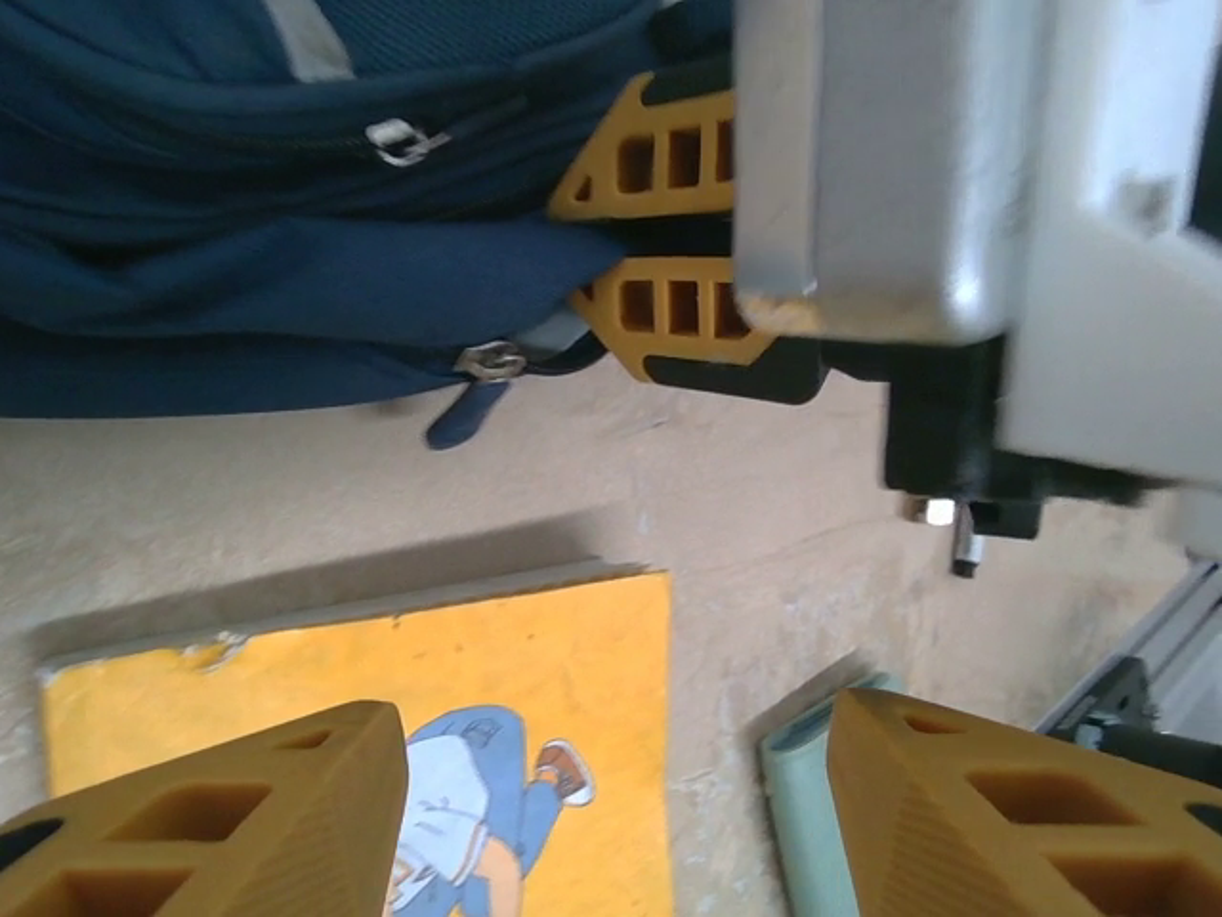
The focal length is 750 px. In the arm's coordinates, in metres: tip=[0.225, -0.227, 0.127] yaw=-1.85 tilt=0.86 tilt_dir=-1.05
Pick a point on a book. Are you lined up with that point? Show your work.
Book: pixel (384, 669)
Going straight down, the gripper lands at: (359, 653)
Offset right in the image ~ 0.006 m
Offset up in the image ~ -0.004 m
Image right, in the arm's axes = (cos(yaw), sin(yaw)) = (cos(-1.85), sin(-1.85)) = (-0.276, -0.961)
Image up, in the arm's axes = (-sin(yaw), cos(yaw)) = (0.961, -0.276)
Move = offset right * image right + offset up * image up = 0.006 * (-0.276, -0.961) + (-0.004) * (0.961, -0.276) = (-0.005, -0.005) m
New position = tip + move = (0.225, -0.227) + (-0.005, -0.005) = (0.220, -0.232) m
Distance to move = sqrt((-0.005)**2 + (-0.005)**2) = 0.007 m
Lined up (within 0.02 m)? 0.007 < 0.02, so yes
